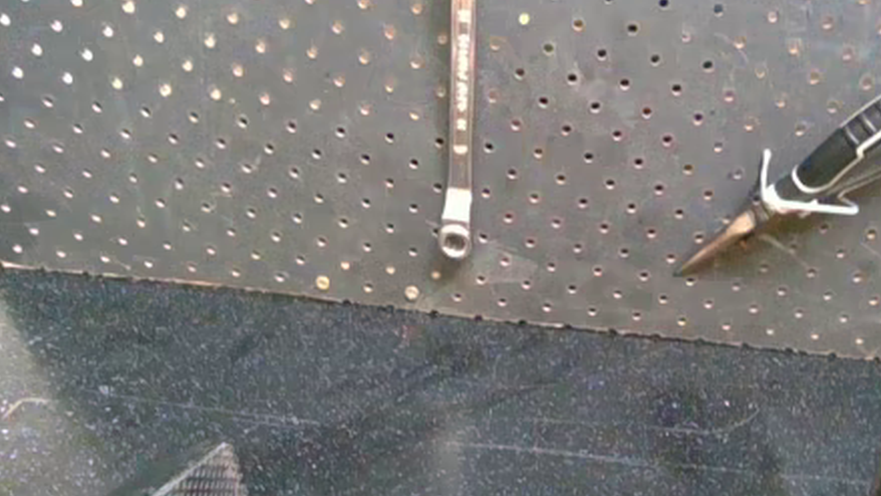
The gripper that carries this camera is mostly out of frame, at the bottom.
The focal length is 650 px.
* **the long silver wrench or the pegboard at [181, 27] nearest fingertips:** the long silver wrench
